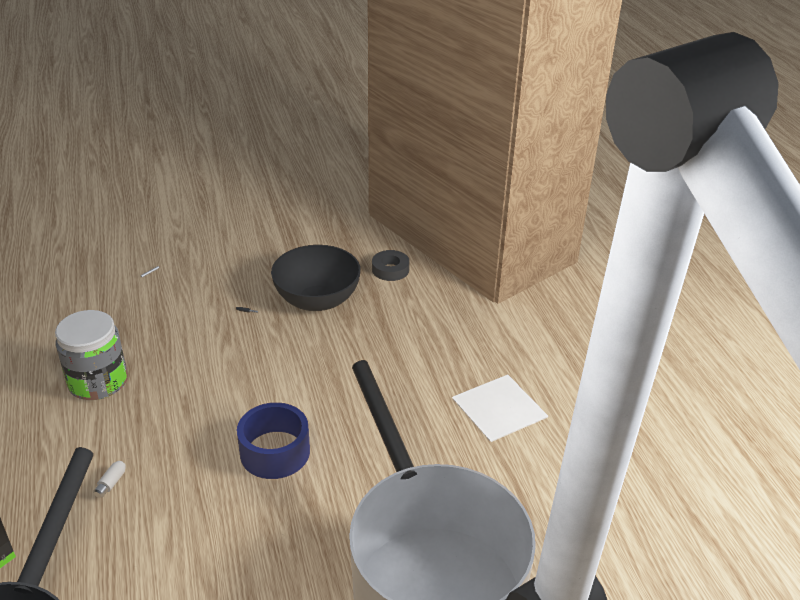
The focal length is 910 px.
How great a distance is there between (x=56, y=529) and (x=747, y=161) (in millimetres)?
816

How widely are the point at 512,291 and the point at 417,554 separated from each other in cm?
54.0

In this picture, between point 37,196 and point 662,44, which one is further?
point 662,44

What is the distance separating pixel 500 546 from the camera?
1.08 meters

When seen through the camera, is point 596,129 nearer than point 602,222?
Yes

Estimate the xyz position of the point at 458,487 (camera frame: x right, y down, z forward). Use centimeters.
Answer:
(6.9, 22.1, 107.2)

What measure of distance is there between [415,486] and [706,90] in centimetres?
67.9

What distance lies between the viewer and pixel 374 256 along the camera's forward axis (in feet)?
5.09

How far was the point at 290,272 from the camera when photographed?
1.50 metres

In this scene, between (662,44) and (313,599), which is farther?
(662,44)

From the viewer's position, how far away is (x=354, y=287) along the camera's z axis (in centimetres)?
143.7

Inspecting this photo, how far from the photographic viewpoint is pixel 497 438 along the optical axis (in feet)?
4.09

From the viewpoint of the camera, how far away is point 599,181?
1.80 meters

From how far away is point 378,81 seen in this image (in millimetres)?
1504

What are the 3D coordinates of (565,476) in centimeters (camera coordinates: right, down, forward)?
(13.5, 14.4, 74.4)

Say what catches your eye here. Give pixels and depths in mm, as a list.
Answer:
- plug (109,479): 1156 mm

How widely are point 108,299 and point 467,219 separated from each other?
59.6cm

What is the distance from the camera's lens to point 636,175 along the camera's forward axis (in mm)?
561
